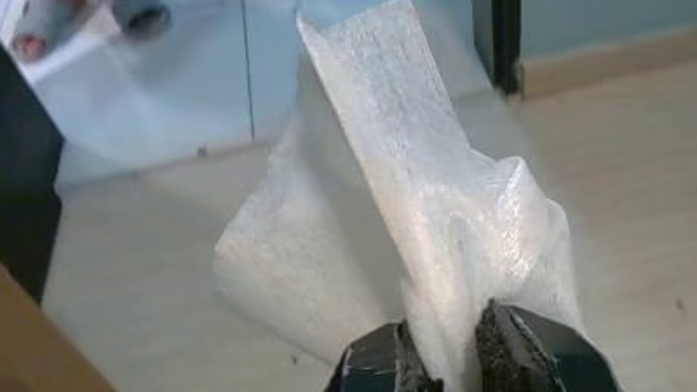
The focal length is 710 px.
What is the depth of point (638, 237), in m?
0.923
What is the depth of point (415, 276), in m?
0.093
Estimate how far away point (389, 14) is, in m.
0.119
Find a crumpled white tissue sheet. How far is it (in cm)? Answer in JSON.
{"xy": [380, 183], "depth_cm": 9.8}
